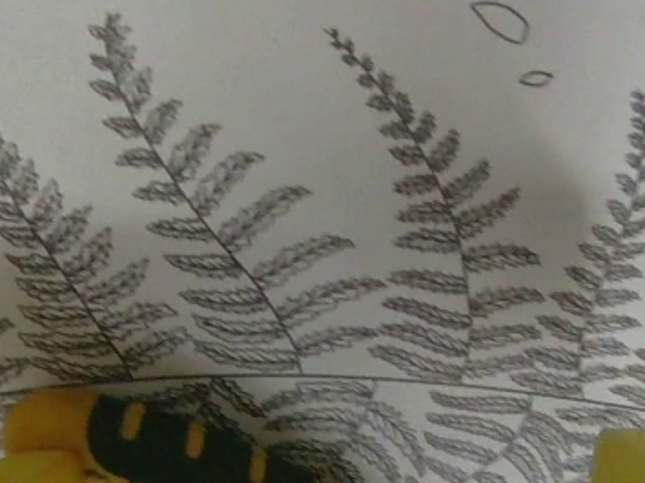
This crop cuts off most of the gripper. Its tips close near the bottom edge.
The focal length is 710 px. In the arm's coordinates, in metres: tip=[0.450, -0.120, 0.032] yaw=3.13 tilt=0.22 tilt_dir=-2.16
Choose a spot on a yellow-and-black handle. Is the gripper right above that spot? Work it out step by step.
Yellow-and-black handle: at (152, 456)
Where the gripper would land: (321, 409)
Gap right in the picture ~ -0.025 m
Gap up in the picture ~ -0.001 m
Picture right, in the arm's axes = (cos(yaw), sin(yaw)) = (cos(3.13), sin(3.13)) = (-1.000, 0.012)
Picture up, in the arm's axes = (-sin(yaw), cos(yaw)) = (-0.012, -1.000)
Move = gap right * picture right + gap up * picture up = -0.025 * (-1.000, 0.012) + (-0.001) * (-0.012, -1.000) = (0.025, 0.001) m
Goal = tip + move = (0.450, -0.120) + (0.025, 0.001) = (0.475, -0.119) m
Distance to move = sqrt(0.025**2 + 0.001**2) = 0.025 m
Lined up (within 0.02 m)? 0.025 >= 0.02, so no
